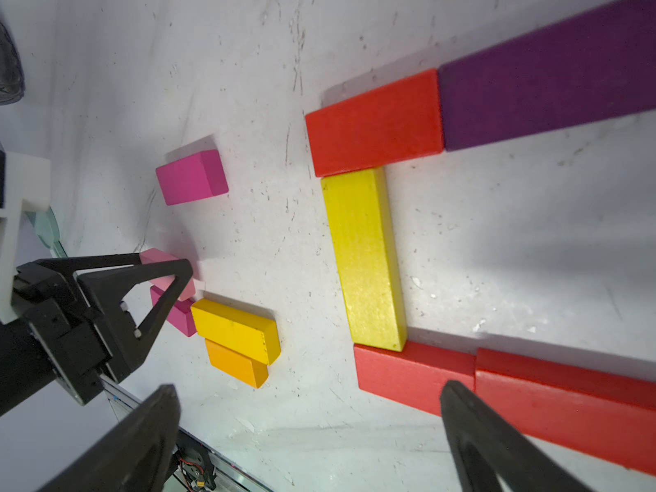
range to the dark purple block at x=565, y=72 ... 8.8 centimeters
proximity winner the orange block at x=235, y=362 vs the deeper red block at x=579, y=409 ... the deeper red block
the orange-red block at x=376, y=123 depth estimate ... 11.7 centimeters
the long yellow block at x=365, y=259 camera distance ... 14.1 centimeters
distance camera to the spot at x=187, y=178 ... 18.8 centimeters
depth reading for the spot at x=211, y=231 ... 21.8 centimeters
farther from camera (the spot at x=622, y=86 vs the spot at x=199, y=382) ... the spot at x=199, y=382
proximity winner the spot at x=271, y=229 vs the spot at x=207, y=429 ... the spot at x=271, y=229
